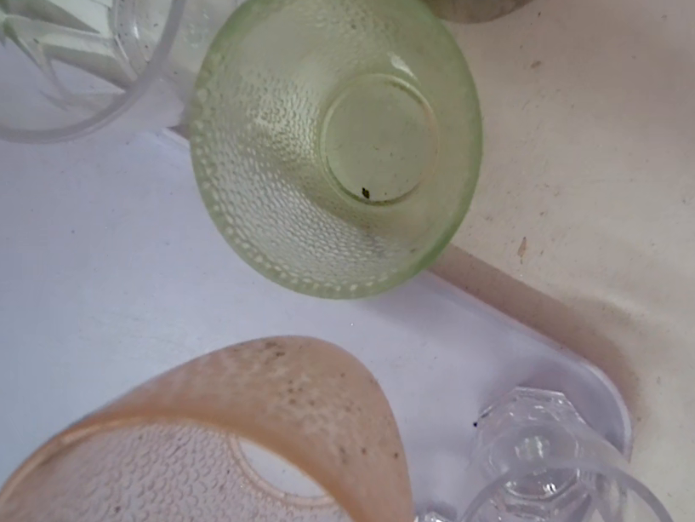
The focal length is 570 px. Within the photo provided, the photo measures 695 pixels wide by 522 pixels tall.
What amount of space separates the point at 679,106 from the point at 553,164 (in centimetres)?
4.8

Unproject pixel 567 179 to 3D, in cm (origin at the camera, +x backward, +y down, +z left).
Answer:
(-20.8, -2.9, -8.4)

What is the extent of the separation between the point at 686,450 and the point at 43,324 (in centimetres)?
27.6

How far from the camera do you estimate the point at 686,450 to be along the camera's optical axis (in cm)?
21.5

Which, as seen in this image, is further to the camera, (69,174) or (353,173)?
(69,174)

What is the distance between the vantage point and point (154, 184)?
24.4 centimetres

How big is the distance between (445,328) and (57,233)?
0.169m

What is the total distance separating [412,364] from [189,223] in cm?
10.6

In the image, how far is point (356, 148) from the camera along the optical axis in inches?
8.78

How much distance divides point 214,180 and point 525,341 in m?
0.122

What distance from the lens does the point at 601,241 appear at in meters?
0.209

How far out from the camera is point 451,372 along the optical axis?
0.220 m

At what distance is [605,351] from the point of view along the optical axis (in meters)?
0.216

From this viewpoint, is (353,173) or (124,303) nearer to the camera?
(353,173)

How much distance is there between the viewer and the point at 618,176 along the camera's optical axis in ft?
0.670

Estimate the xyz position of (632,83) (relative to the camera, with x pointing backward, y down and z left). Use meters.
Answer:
(-0.198, -0.060, -0.104)

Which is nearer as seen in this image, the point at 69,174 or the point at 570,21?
the point at 570,21

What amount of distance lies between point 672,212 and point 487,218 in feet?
0.224

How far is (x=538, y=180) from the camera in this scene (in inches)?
8.30

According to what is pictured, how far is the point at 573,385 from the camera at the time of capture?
20.7 centimetres

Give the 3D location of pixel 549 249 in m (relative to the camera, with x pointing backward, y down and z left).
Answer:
(-0.214, -0.004, -0.079)
